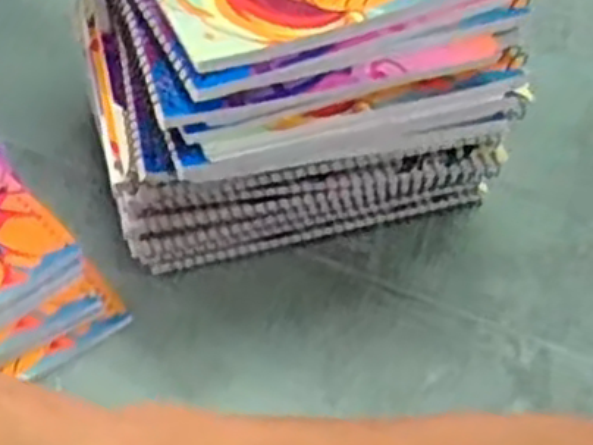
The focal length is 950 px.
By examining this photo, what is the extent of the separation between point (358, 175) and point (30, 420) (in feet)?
0.925

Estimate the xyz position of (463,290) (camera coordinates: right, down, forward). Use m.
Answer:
(0.088, 0.036, 0.549)

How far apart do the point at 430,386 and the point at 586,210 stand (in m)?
0.160

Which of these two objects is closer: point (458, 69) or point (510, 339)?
point (458, 69)

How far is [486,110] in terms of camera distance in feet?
1.465

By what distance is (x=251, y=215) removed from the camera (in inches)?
20.06

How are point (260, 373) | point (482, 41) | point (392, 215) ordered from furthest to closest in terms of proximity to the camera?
point (392, 215) > point (260, 373) > point (482, 41)

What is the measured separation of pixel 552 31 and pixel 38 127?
38.2 centimetres

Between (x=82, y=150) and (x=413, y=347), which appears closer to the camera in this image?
(x=413, y=347)

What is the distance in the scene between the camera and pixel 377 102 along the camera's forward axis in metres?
0.426

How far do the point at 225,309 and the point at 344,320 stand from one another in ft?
0.207

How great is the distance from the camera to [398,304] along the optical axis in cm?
53.5

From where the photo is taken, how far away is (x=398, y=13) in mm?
407

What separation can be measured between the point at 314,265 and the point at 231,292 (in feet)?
0.167

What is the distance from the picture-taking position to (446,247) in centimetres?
56.3

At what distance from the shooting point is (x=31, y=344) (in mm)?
488

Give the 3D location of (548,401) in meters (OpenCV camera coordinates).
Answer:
(0.122, 0.088, 0.512)

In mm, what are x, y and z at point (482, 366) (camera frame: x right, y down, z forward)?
(92, 73, 520)

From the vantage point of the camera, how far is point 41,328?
1.615 feet

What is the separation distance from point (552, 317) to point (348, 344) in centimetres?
11.3

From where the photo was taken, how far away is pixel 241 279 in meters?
0.536

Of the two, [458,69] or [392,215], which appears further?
[392,215]

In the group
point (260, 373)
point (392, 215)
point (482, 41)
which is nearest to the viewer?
point (482, 41)
